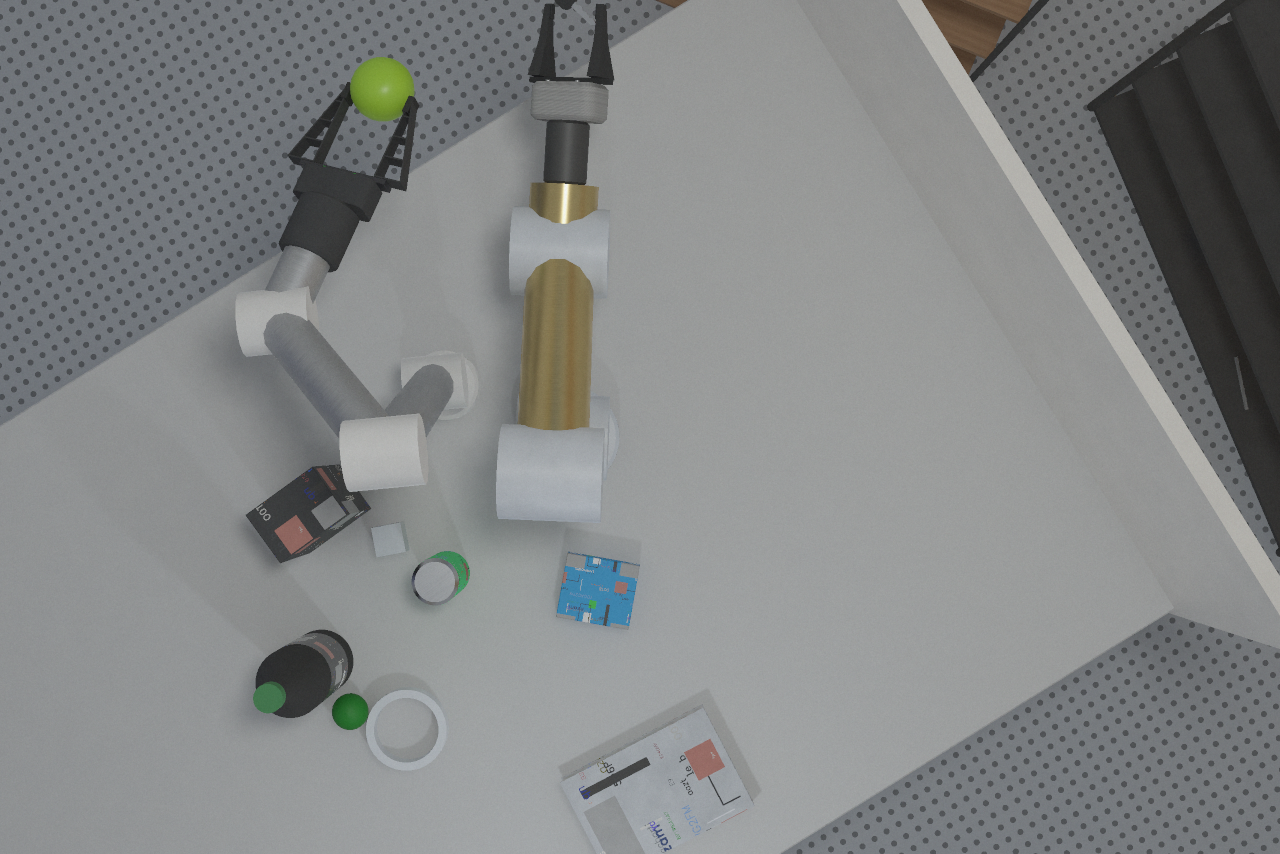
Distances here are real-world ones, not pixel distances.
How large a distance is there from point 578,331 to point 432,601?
0.39m

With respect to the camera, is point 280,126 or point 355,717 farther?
point 280,126

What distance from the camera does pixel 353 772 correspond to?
208.1 cm

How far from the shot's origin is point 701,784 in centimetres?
205.2

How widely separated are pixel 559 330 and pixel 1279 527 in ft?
4.86

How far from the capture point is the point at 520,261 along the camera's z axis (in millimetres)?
1786

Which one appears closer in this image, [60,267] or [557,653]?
[557,653]

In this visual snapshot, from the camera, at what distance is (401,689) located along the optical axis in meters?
2.06

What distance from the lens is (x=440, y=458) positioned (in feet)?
6.84

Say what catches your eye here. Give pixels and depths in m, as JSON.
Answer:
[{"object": "bottle", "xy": [303, 674], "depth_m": 1.865}, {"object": "box", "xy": [598, 590], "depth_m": 2.055}]

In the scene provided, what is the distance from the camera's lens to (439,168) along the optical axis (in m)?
2.09

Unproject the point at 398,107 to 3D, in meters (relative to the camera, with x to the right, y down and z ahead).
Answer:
(-0.240, -0.317, 1.739)

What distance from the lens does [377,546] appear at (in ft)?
6.72

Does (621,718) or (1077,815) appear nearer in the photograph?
(621,718)

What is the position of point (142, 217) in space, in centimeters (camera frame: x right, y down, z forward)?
(-78.0, -32.9, 274.7)

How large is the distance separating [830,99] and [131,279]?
1228 mm

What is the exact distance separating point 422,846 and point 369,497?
1.375 feet

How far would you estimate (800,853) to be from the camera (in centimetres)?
273.9
